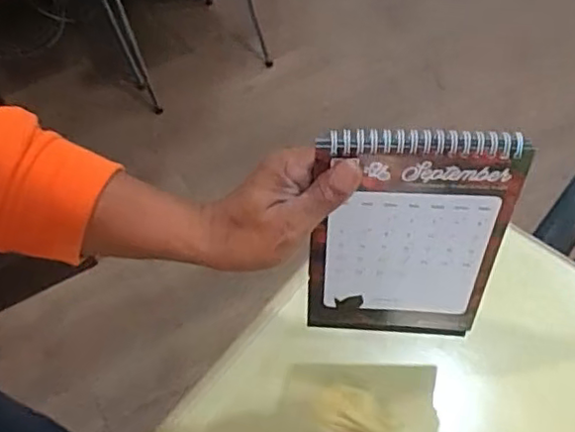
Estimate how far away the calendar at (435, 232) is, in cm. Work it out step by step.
Endpoints: (313, 171), (529, 171)
Real size ≈ 16.4 cm
Size in the image = 529 − 313 = 216 px
Focal length ≈ 620 px
Distance = focal length × real size / size in the image = 620 × 16.4 / 216 = 47.1 cm
